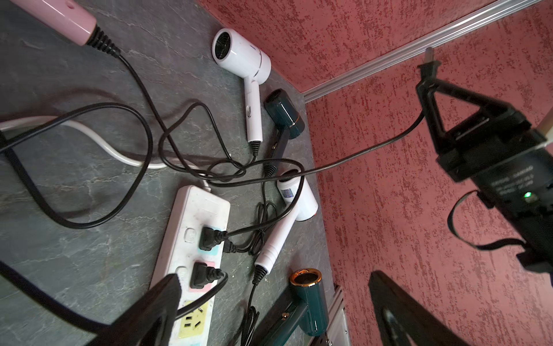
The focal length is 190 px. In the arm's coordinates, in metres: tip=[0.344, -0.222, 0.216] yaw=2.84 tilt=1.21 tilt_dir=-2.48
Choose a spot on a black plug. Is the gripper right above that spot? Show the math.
Black plug: pixel (212, 237)
Spot straight below the gripper: (110, 271)
Offset right in the picture: about 0.083 m
Offset up in the picture: about 0.035 m
Picture right, in the arm's axes = (cos(yaw), sin(yaw)) = (cos(2.84), sin(2.84)) = (-0.955, 0.297)
Picture up, in the arm's axes = (-sin(yaw), cos(yaw)) = (-0.297, -0.955)
Move = offset right * picture right + offset up * picture up = 0.083 * (-0.955, 0.297) + 0.035 * (-0.297, -0.955) = (-0.090, -0.009) m
Goal = tip + move = (0.344, -0.222) + (-0.090, -0.009) = (0.254, -0.231) m
Length of the move = sqrt((-0.090)^2 + (-0.009)^2) = 0.090 m
Lined up (within 0.02 m)? 0.090 >= 0.02, so no
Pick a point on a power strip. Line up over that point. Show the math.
Power strip: pixel (200, 209)
Spot straight below the gripper: (110, 271)
Offset right in the picture: about 0.073 m
Offset up in the picture: about 0.069 m
Picture right, in the arm's axes = (cos(yaw), sin(yaw)) = (cos(2.84), sin(2.84)) = (-0.955, 0.297)
Picture up, in the arm's axes = (-sin(yaw), cos(yaw)) = (-0.297, -0.955)
Move = offset right * picture right + offset up * picture up = 0.073 * (-0.955, 0.297) + 0.069 * (-0.297, -0.955) = (-0.090, -0.044) m
Goal = tip + move = (0.344, -0.222) + (-0.090, -0.044) = (0.254, -0.266) m
Length of the move = sqrt((-0.090)^2 + (-0.044)^2) = 0.100 m
Lined up before moving (within 0.02 m)? 0.100 >= 0.02, so no
